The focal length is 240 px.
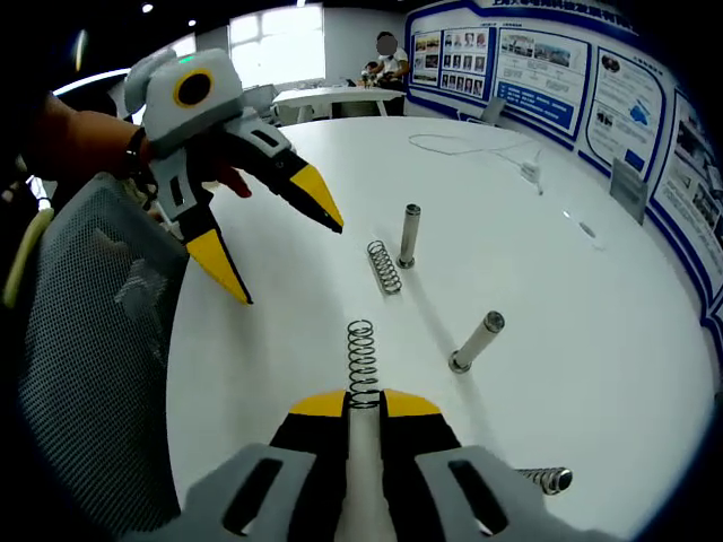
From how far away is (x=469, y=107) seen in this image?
2.27 meters

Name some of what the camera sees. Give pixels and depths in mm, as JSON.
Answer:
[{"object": "held spring", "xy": [362, 359], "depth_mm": 155}]

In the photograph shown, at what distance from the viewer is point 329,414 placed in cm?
7.8

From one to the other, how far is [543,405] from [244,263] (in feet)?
0.95

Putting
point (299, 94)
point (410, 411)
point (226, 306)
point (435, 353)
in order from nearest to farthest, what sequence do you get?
point (410, 411) → point (435, 353) → point (226, 306) → point (299, 94)

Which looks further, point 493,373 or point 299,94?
point 299,94

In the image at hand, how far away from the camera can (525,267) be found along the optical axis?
0.21m

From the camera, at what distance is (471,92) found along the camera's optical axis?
6.855 feet

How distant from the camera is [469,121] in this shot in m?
1.84

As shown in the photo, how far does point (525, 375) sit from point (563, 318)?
0.08 meters

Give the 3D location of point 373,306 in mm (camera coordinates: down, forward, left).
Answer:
(21, 183, -6)

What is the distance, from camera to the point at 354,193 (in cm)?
29.7

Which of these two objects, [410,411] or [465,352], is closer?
[410,411]

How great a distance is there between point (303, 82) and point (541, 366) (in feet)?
15.07

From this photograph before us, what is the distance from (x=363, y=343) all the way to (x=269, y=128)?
17.4 cm

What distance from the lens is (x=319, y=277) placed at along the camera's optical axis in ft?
0.66

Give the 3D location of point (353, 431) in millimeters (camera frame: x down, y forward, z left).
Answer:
(93, 123, 8)

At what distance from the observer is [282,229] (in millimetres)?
247
